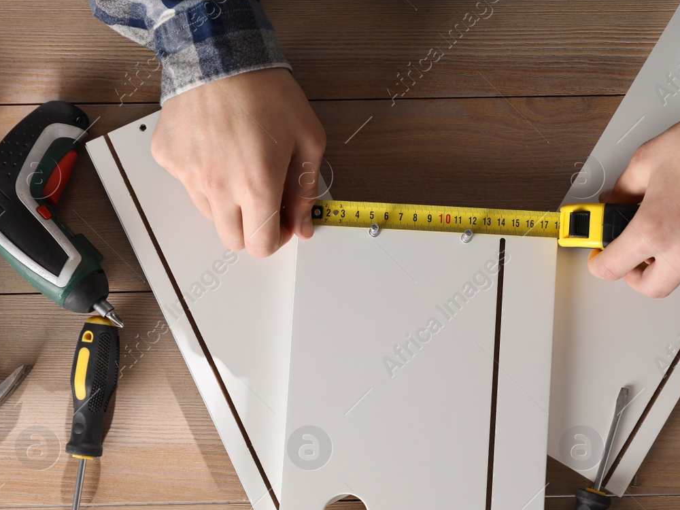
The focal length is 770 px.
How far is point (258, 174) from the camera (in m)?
0.482
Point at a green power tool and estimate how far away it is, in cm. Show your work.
Location: (34, 207)
Endpoints: (21, 120), (64, 308)
Size in pixels = sqrt((64 - 21)^2 + (308 - 120)^2) = 193 px
Real size ≈ 13.4 cm
Depth = focal length * real size / size in pixels = 770 * 13.4 / 193 = 53.5 cm
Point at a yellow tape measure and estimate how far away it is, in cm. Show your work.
Location: (483, 219)
Endpoints: (310, 213), (627, 223)
Size in pixels = sqrt((627 - 310)^2 + (223 - 213)^2) = 317 px
Real size ≈ 21.8 cm
Depth = focal length * real size / size in pixels = 770 * 21.8 / 317 = 53.0 cm
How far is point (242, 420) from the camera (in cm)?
53.9
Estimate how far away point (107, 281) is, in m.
0.555
